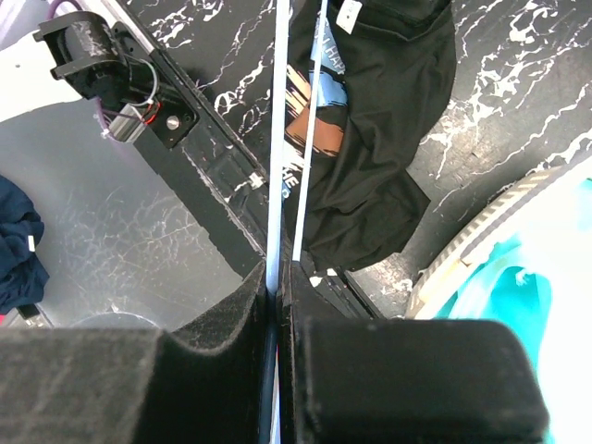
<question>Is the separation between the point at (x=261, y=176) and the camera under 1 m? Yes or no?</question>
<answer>Yes.</answer>
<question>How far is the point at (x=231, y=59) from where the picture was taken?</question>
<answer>0.487 m.</answer>
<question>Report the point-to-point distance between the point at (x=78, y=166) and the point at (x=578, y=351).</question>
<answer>0.682 m.</answer>
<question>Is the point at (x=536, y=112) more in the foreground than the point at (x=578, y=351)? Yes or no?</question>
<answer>No.</answer>
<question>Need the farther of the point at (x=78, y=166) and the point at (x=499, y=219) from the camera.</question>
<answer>The point at (x=78, y=166).</answer>
